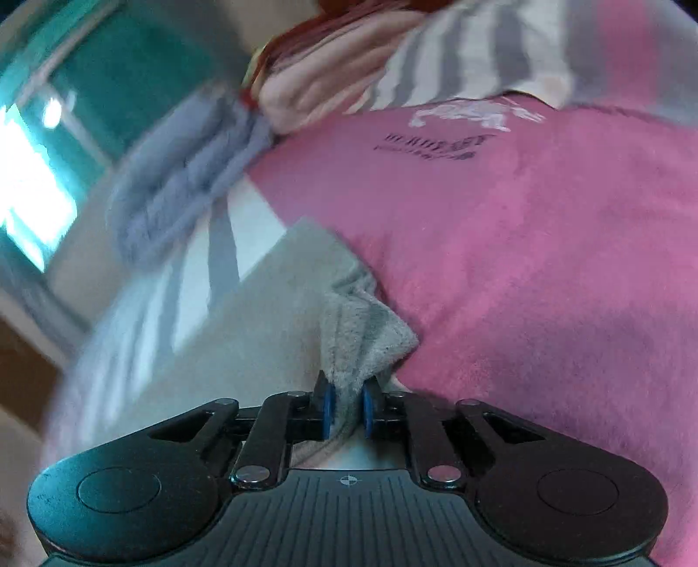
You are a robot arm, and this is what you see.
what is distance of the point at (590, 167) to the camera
approx. 174 mm
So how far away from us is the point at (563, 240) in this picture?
approx. 153 mm
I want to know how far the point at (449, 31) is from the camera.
approx. 345 mm
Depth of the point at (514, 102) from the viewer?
approx. 286 mm
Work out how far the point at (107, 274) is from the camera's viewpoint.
approx. 1382 mm
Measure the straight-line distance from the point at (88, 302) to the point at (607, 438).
approx. 2009 mm
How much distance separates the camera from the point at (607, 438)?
approx. 86 mm
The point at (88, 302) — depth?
approx. 1371 mm
